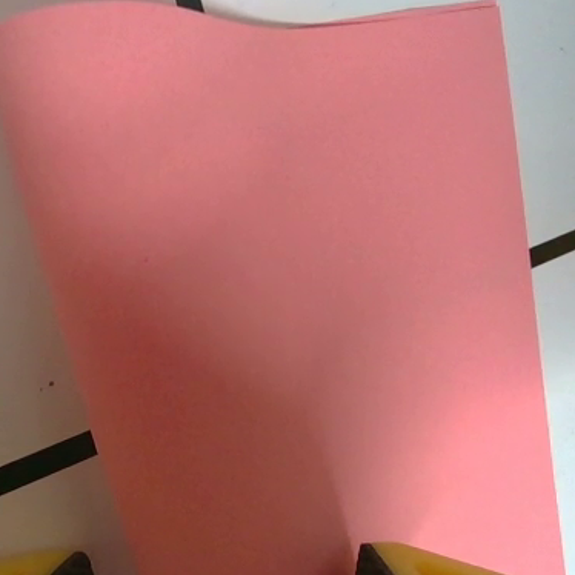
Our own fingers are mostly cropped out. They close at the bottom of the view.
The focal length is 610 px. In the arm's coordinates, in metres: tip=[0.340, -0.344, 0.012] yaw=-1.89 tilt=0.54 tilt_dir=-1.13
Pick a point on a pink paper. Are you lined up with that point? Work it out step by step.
Pink paper: pixel (275, 212)
Spot straight below the gripper: (218, 569)
Error right in the picture ≈ 0.009 m
Error up in the picture ≈ 0.055 m
Picture right, in the arm's axes = (cos(yaw), sin(yaw)) = (cos(-1.89), sin(-1.89)) = (-0.314, -0.949)
Picture up, in the arm's axes = (-sin(yaw), cos(yaw)) = (0.949, -0.314)
Move = error right × picture right + error up × picture up = 0.009 × (-0.314, -0.949) + 0.055 × (0.949, -0.314) = (0.049, -0.026) m
New position = tip + move = (0.340, -0.344) + (0.049, -0.026) = (0.389, -0.370) m
Length of the move = √(0.049² + (-0.026)²) = 0.055 m
Lined up (within 0.02 m)? 0.055 ≥ 0.02, so no
